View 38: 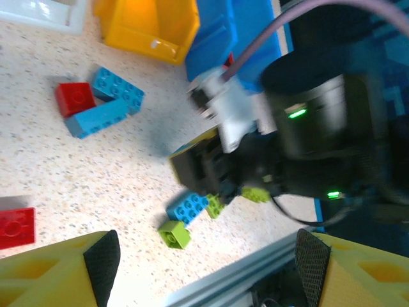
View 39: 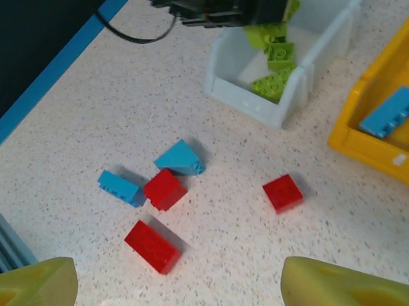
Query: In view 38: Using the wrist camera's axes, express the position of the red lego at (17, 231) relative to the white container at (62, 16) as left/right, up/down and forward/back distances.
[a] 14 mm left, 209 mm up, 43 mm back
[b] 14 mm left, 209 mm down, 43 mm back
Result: b
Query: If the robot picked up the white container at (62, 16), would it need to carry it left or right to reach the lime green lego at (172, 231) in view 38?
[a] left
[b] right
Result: b
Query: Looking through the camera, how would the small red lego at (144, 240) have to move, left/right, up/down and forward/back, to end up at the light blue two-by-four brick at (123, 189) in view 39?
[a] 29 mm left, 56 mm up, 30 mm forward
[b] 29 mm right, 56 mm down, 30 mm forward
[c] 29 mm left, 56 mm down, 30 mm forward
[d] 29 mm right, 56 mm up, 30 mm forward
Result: a
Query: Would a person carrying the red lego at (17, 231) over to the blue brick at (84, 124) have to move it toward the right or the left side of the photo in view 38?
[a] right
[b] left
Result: a
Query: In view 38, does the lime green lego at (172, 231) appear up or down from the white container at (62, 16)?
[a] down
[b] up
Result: a
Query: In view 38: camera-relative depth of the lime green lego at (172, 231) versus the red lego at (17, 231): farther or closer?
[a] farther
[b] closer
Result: a
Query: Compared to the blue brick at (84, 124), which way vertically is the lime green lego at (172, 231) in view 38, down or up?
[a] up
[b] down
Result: b
